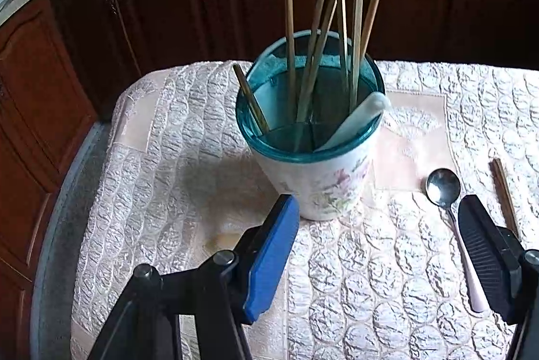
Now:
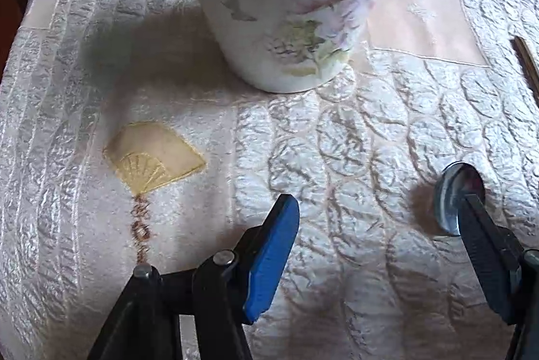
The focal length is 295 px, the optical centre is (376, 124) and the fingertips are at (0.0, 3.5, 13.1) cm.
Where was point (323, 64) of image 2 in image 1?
[340, 207]
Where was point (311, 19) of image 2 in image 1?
[326, 192]
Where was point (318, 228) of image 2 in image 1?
[334, 298]
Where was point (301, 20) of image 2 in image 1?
[321, 193]
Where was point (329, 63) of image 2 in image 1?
[343, 206]
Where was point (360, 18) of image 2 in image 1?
[356, 184]
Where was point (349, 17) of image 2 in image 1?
[348, 187]
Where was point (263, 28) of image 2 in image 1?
[302, 197]
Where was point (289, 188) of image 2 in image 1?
[319, 276]
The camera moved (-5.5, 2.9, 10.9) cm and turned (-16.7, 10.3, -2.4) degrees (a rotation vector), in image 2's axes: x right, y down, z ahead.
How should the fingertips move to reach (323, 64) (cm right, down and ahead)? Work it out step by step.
Match in image 1: (340, 207)
Lens distortion: too large to triangulate
Depth by eye: about 16.0 cm
Right of the camera = (x - centre x) * depth / focal length = (323 - 376) * 16.0 / 295 = -2.9 cm
Down from the camera = (y - centre y) * depth / focal length = (64 - 124) * 16.0 / 295 = -3.3 cm
Offset = (right, down, depth) - fingertips = (-2.9, -3.3, 16.0) - (0.0, 3.5, 13.1) = (-2.9, -6.8, 2.9) cm
If I closed now, would that point be between the fingertips? no
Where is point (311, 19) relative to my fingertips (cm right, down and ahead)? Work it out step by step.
Match in image 1: (326, 192)
Lens distortion: too large to triangulate
Depth by eye: about 11.8 cm
Right of the camera: about -2.8 cm
Down from the camera: about -4.5 cm
Offset = (right, down, depth) - fingertips = (-2.8, -4.5, 11.8) - (0.0, 3.5, 13.1) = (-2.8, -8.0, -1.3) cm
If I closed now, would that point be between the fingertips? no
